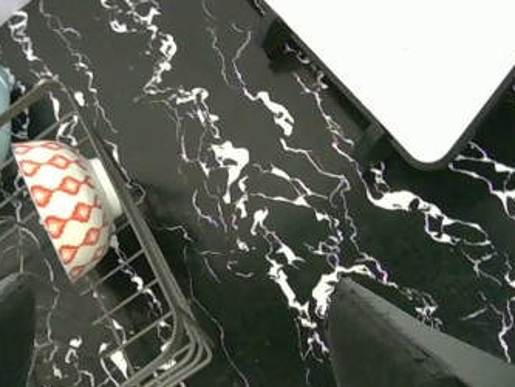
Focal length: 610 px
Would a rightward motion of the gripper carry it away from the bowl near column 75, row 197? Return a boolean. True
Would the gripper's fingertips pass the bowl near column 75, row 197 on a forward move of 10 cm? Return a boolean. False
